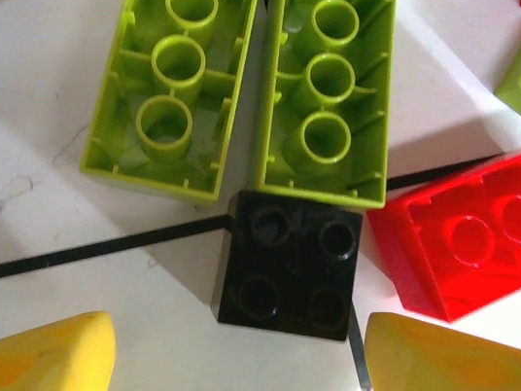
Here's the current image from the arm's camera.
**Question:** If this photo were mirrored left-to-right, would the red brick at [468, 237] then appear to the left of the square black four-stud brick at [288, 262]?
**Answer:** yes

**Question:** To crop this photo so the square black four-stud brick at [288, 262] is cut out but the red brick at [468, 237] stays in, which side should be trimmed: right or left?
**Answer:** left

